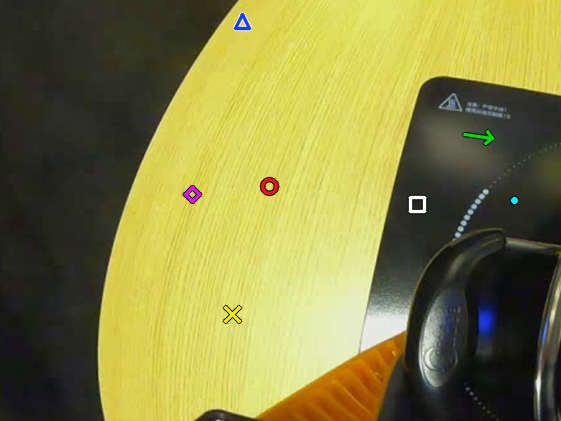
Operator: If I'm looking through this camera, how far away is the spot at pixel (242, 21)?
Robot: About 36.0cm.
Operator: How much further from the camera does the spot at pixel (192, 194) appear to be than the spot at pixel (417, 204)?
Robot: About 11.0cm.
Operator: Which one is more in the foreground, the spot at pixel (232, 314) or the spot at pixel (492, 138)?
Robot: The spot at pixel (492, 138).
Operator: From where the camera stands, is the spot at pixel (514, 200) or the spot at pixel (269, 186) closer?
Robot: The spot at pixel (514, 200).
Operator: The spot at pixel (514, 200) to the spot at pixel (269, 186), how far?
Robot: About 16.7cm.
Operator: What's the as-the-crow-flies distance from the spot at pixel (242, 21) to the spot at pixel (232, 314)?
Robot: About 28.6cm.
